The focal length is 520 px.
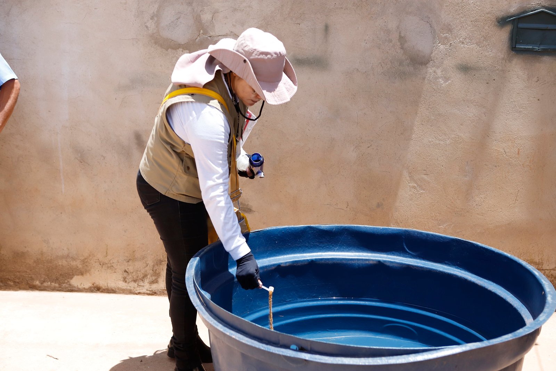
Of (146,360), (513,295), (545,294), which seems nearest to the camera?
(545,294)

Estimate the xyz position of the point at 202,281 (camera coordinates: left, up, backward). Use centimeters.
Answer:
(27, -34, -186)

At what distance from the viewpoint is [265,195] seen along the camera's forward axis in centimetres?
306

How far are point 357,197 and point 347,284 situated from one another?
873 millimetres

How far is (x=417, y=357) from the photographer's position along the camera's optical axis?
3.92ft

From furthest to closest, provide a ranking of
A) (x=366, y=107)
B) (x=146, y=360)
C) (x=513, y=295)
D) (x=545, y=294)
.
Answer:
(x=366, y=107) → (x=146, y=360) → (x=513, y=295) → (x=545, y=294)

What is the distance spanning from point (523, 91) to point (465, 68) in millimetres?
339

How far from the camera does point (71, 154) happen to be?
10.0 feet

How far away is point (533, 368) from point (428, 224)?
908 mm

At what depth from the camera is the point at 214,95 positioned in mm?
1766

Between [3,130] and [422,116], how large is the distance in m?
2.40

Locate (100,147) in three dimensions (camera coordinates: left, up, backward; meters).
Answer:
(1.03, 0.22, -3.04)

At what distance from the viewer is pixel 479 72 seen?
2.82 metres

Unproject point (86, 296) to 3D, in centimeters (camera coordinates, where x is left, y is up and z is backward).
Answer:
(117, -68, -319)

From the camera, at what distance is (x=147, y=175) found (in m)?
1.99

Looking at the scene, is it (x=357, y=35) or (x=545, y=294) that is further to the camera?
(x=357, y=35)

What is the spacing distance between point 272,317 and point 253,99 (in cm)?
91

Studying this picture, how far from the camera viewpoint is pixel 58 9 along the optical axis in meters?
2.90

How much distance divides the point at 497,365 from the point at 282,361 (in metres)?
0.54

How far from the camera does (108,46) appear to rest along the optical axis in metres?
2.93

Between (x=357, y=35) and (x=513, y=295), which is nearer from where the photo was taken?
(x=513, y=295)

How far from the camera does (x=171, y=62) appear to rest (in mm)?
2934

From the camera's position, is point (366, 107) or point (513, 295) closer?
point (513, 295)
